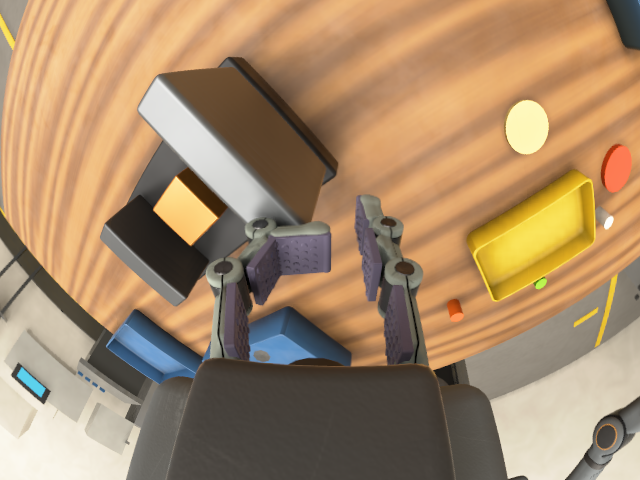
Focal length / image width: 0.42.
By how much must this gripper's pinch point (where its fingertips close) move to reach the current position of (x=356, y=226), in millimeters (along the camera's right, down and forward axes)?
(17, -2, 10)

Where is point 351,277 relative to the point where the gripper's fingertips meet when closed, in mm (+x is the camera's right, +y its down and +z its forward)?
(33, 50, 167)

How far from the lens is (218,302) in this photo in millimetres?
90

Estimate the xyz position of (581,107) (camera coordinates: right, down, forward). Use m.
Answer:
(0.259, -0.131, 0.147)

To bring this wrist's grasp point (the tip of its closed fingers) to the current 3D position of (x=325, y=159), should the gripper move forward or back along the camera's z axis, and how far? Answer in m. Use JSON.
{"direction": "forward", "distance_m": 0.061}

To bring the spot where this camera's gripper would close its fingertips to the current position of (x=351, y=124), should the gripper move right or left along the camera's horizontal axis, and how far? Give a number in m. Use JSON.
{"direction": "right", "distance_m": 0.022}

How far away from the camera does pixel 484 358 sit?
6.299 ft

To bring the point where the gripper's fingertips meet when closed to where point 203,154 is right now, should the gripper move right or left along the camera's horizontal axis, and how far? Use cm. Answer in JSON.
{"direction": "left", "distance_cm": 5.8}

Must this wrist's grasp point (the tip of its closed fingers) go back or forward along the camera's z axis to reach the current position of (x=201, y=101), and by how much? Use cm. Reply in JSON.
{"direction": "back", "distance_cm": 3.4}

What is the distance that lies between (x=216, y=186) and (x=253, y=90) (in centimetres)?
9.0

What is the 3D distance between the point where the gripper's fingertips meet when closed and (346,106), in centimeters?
12.0

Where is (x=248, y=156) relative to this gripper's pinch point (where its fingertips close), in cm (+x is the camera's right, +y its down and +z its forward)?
(-3.7, -3.3, -2.3)

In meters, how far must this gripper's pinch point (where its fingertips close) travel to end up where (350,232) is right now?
0.133

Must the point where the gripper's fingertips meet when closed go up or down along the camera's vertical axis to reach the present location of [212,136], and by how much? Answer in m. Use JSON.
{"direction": "up", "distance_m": 0.040}

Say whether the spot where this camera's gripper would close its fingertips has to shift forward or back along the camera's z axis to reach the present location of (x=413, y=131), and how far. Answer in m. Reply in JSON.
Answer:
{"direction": "forward", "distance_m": 0.062}

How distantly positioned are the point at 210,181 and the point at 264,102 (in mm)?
85

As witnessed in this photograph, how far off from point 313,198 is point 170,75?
0.336 ft

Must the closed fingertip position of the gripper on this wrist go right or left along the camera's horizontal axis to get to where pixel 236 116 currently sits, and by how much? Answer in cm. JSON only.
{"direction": "left", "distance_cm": 4.8}

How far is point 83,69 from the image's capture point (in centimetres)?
17.6

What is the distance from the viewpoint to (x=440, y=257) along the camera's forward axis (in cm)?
27.5
